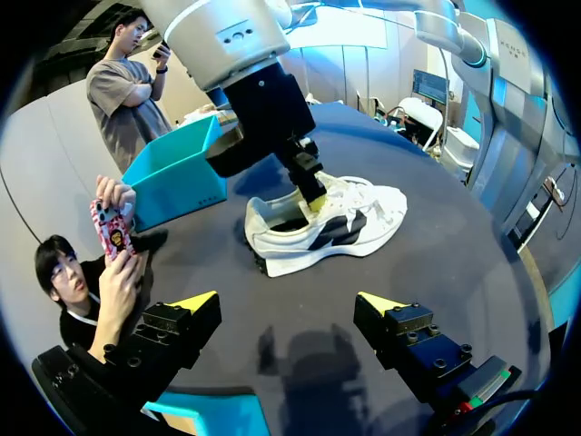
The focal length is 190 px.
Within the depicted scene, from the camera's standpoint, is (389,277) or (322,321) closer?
(322,321)

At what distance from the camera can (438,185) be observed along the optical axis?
386 millimetres

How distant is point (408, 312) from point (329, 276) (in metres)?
0.228

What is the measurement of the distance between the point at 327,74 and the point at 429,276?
7.463ft

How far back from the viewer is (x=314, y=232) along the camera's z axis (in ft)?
0.820

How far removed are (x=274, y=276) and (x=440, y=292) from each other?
284mm

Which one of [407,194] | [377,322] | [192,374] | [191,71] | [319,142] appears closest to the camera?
[377,322]

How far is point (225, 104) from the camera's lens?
4.906 ft

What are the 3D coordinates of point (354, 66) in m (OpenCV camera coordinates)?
(0.759, -1.802, 1.582)

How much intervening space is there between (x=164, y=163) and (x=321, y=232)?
73.0 centimetres

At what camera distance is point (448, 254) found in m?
0.266

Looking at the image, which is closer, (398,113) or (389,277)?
(389,277)

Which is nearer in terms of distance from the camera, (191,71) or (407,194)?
(191,71)

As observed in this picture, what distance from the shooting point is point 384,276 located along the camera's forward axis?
0.271 m

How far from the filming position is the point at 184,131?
23.36 inches

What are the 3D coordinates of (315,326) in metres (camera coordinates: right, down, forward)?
(0.037, 0.146, 0.240)

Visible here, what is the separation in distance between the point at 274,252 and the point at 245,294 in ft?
0.295

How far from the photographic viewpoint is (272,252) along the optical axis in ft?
0.866

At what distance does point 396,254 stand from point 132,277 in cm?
48.6

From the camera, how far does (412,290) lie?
0.245 m

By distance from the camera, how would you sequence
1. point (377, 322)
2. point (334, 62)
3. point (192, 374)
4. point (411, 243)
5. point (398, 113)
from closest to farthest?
1. point (377, 322)
2. point (192, 374)
3. point (411, 243)
4. point (398, 113)
5. point (334, 62)

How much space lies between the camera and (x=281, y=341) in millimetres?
231

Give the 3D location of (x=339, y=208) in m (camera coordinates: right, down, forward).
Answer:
(0.066, -0.018, 0.244)
